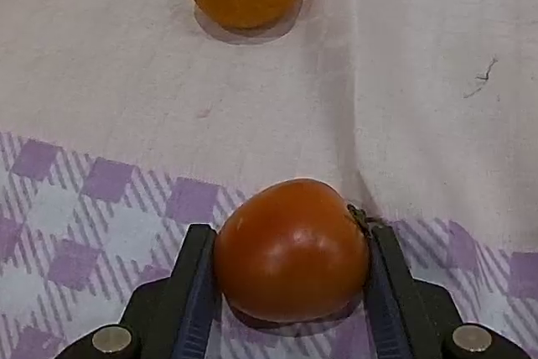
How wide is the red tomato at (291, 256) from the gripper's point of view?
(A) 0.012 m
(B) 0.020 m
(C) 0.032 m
C

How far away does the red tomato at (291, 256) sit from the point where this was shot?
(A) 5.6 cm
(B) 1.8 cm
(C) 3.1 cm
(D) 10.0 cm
D

